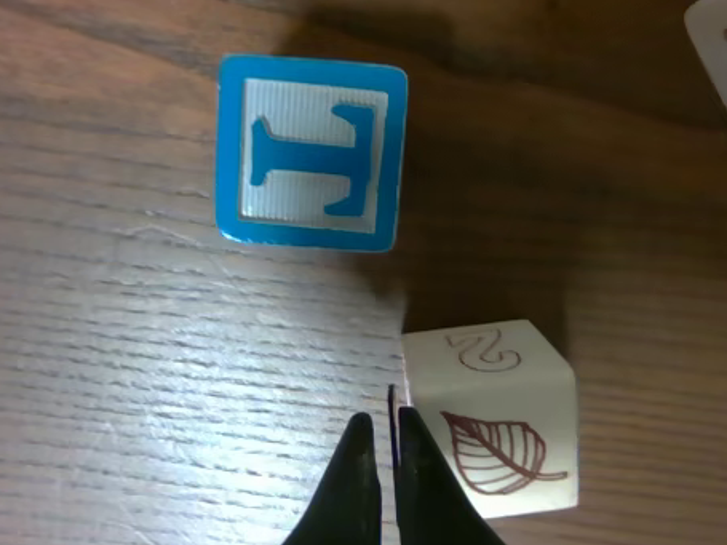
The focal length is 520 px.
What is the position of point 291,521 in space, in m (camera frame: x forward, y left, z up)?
(0.137, 0.019, -0.066)

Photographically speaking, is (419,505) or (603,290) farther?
(603,290)

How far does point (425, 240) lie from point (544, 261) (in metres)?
0.028

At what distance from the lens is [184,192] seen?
11.6cm

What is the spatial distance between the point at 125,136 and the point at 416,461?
0.296ft

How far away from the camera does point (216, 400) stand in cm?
12.8

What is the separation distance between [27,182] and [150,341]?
0.145ft

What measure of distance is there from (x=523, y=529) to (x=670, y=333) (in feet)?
0.211

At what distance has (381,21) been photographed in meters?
0.107

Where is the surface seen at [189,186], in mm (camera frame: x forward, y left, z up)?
(115, 39, 19)

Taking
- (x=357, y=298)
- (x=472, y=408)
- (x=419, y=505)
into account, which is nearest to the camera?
(x=419, y=505)

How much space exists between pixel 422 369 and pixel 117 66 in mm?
90

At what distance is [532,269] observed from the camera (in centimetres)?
12.1

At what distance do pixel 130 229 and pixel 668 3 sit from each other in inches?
4.98

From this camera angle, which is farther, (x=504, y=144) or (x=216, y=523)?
(x=216, y=523)

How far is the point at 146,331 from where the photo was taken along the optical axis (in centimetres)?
12.3

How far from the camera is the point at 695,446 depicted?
0.133 m

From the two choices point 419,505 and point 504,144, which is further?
point 504,144

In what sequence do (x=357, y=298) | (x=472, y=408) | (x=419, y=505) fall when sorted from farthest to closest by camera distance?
(x=357, y=298), (x=472, y=408), (x=419, y=505)

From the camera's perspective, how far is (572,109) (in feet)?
0.367

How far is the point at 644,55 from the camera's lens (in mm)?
109

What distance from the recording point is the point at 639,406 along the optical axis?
0.130m

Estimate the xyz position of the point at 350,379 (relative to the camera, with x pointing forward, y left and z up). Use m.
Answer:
(0.127, 0.003, -0.026)
